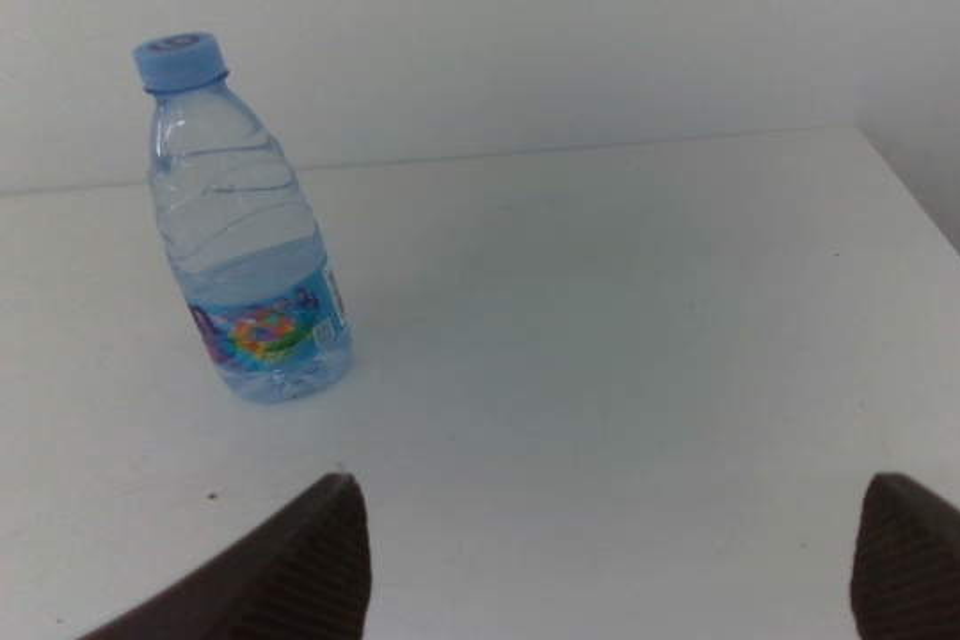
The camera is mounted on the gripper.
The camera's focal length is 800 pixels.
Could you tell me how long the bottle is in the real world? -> I'd say 16.2 cm.
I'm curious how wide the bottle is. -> Around 5.9 cm across.
